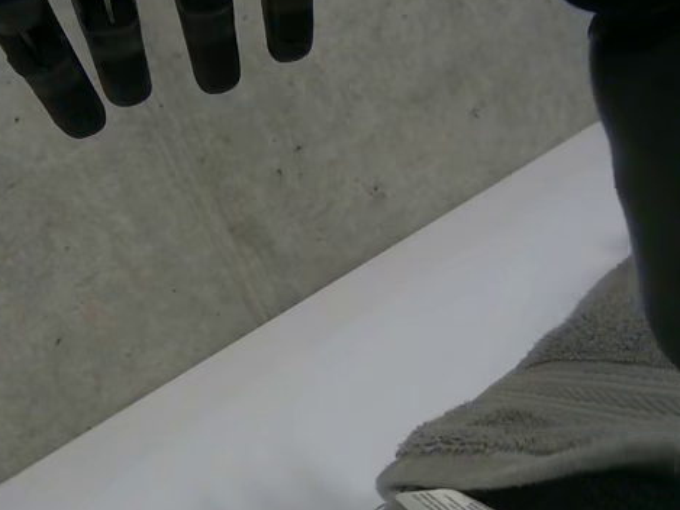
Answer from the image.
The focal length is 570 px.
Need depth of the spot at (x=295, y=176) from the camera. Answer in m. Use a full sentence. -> The range from the camera to the spot at (x=295, y=176) is 0.700m.
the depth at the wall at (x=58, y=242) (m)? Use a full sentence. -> The depth of the wall at (x=58, y=242) is 0.575m.
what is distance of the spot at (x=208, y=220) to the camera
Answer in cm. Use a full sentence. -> From the viewpoint of this photo, the spot at (x=208, y=220) is 64.9cm away.
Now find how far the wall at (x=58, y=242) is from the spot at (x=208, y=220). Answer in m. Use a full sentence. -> The segment joining the spot at (x=208, y=220) and the wall at (x=58, y=242) has a length of 0.161m.
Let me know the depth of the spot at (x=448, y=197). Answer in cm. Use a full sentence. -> The depth of the spot at (x=448, y=197) is 80.6cm.
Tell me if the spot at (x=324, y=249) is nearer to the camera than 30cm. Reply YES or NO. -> NO.
